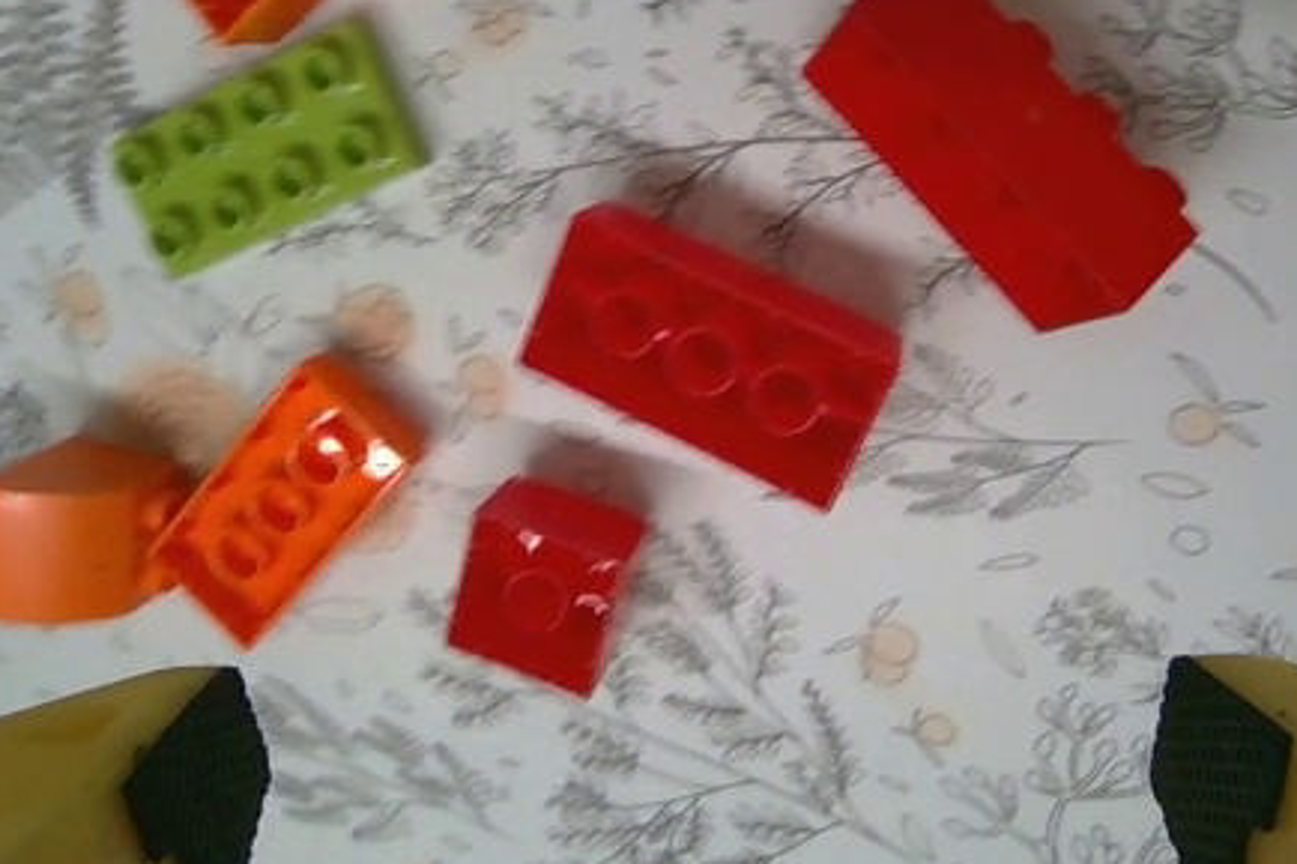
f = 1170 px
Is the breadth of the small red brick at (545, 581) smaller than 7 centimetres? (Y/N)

Y

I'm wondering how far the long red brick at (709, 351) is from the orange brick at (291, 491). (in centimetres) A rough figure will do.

about 10 centimetres

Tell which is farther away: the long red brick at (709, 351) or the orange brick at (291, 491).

the orange brick

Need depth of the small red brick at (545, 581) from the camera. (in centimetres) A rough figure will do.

about 22 centimetres

